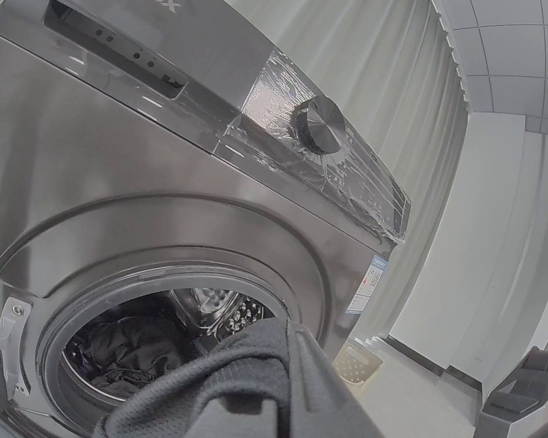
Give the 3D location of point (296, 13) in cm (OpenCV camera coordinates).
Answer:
(8.4, -76.9, 67.6)

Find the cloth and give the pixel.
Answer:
(225, 387)

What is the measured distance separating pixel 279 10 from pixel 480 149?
2.743m

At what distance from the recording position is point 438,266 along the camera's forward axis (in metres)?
1.998

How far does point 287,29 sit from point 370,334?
7.372 ft

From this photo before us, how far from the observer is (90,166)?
0.443 ft

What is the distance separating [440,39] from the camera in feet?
4.589

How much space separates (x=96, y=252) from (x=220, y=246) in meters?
0.111

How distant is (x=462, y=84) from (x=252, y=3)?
9.122ft

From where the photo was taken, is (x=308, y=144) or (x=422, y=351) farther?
(x=422, y=351)

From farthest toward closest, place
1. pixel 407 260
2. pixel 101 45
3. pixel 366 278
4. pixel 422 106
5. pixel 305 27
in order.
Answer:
1. pixel 407 260
2. pixel 422 106
3. pixel 305 27
4. pixel 366 278
5. pixel 101 45

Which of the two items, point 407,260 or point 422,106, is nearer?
point 422,106

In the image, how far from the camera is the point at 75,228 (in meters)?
0.143

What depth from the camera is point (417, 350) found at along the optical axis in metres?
1.839

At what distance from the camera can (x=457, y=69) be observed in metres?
1.757

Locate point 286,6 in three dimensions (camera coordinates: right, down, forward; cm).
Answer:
(4.4, -77.8, 64.6)

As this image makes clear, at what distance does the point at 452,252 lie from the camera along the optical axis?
1.953 metres

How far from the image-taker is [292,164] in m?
0.221
